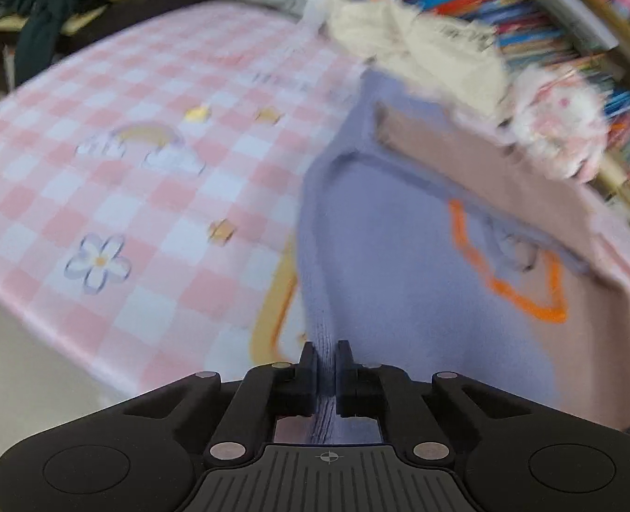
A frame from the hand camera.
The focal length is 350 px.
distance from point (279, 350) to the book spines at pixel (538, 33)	68.5 centimetres
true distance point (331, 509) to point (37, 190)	24.8 centimetres
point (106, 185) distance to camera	19.7 centimetres
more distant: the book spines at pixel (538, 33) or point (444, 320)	the book spines at pixel (538, 33)
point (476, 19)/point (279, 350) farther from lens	point (476, 19)
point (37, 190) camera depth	17.7 centimetres
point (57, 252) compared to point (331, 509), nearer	point (331, 509)
